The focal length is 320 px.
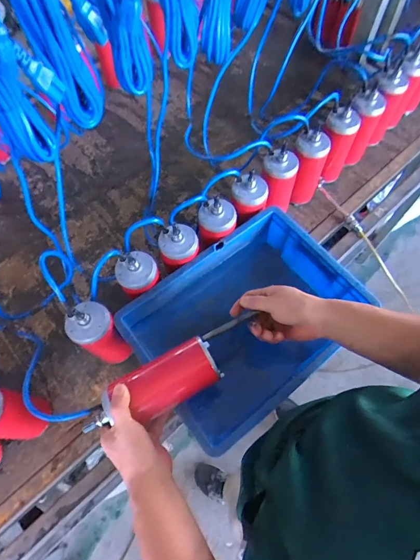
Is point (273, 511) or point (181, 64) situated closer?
point (273, 511)

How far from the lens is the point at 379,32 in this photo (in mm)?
1042

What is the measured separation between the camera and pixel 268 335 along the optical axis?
506 mm

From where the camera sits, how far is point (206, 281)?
698mm

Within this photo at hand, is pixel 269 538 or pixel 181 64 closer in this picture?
pixel 269 538

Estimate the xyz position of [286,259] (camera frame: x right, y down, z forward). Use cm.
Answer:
(17.3, -4.5, 73.1)

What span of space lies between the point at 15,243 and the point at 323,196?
2.642 ft

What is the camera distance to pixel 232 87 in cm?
110.2

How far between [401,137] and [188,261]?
769 mm

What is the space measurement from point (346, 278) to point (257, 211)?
225 mm

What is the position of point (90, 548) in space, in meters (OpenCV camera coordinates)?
(-0.458, 1.029, 1.203)

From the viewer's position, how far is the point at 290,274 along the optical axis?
0.754 meters

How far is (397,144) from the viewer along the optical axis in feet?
3.081

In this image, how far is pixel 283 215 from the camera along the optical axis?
0.661 m

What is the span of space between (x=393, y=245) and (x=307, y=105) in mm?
1003

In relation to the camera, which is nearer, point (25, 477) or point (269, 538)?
point (269, 538)

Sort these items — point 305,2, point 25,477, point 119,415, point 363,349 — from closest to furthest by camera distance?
1. point 119,415
2. point 363,349
3. point 25,477
4. point 305,2

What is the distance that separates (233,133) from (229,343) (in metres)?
0.640

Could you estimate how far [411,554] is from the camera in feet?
0.586

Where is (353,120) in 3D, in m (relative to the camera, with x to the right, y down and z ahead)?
(0.329, -0.363, 0.757)

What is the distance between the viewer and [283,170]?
2.298 feet

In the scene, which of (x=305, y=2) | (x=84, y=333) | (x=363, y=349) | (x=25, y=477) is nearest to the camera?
(x=363, y=349)

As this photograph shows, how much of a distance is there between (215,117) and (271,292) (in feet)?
2.473
